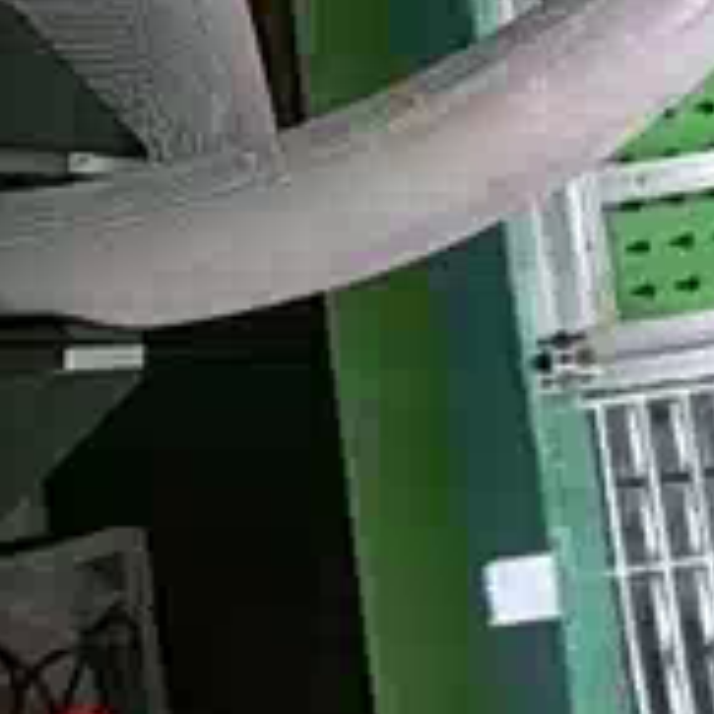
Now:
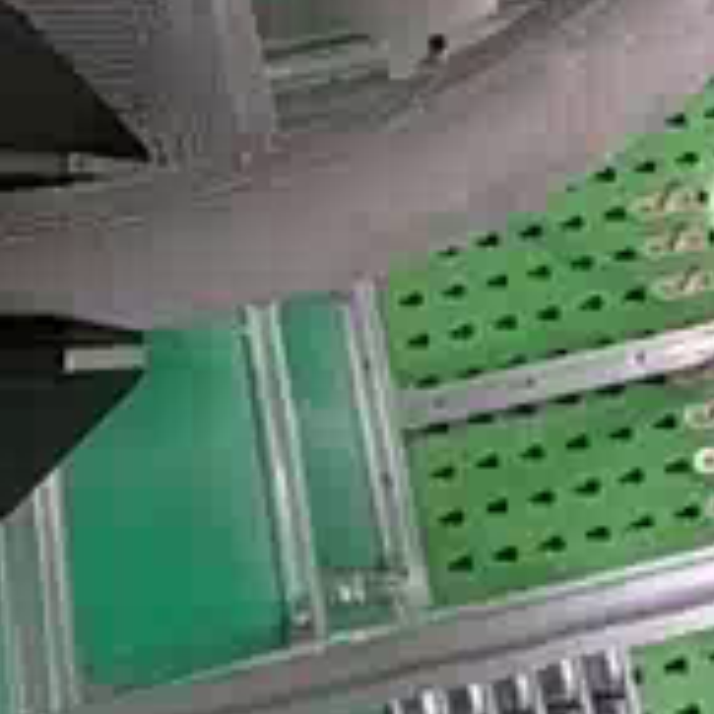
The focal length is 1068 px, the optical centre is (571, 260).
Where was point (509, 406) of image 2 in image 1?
[703, 188]
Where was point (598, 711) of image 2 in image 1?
out of view
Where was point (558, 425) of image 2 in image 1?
out of view
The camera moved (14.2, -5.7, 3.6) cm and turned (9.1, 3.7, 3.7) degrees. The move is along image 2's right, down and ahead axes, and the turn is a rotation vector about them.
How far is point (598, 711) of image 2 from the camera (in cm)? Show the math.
Same point in image 1: out of view, so can't triangulate
Depth ~ 95.6 cm
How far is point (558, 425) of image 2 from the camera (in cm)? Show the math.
Same point in image 1: out of view, so can't triangulate
Depth ~ 118.5 cm
